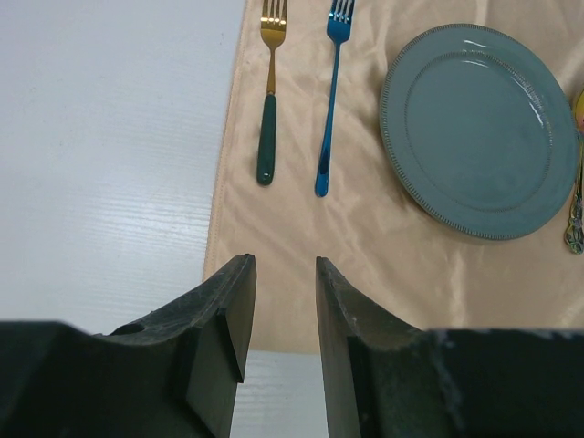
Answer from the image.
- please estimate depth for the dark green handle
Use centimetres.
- Roughly 30.5cm.
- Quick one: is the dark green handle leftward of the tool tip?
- Yes
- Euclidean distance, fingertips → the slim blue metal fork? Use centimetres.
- 29.1cm.
